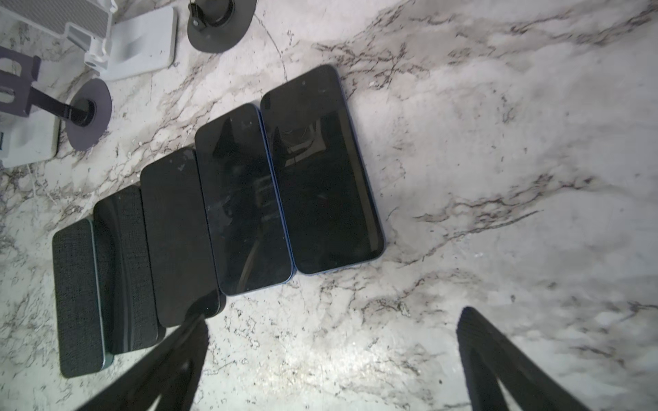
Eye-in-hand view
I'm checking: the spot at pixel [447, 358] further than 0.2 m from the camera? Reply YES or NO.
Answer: NO
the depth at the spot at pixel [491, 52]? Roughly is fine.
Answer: 16 cm
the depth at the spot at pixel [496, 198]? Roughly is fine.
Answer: 15 cm
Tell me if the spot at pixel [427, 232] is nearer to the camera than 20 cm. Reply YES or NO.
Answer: YES
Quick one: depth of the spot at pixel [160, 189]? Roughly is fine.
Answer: 22 cm
